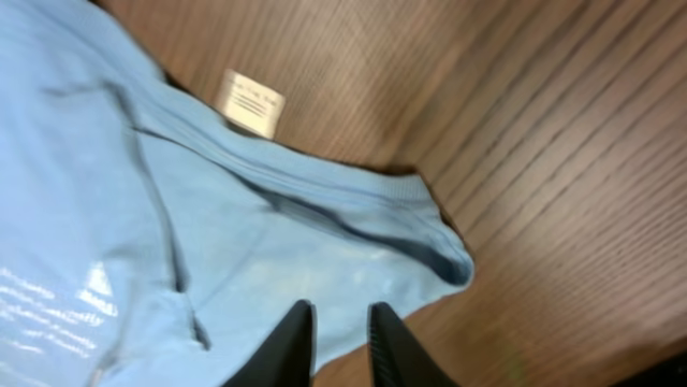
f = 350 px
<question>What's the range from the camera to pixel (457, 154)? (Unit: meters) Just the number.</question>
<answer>0.158</answer>
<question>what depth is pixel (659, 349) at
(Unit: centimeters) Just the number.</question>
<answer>18.9</answer>
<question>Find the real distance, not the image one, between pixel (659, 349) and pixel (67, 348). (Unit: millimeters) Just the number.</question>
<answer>429</answer>
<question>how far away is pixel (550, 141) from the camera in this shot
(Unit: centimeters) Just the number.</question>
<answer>14.8</answer>
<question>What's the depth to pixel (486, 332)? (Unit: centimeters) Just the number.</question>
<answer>20.6</answer>
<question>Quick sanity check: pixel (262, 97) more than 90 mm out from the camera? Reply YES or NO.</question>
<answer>YES</answer>
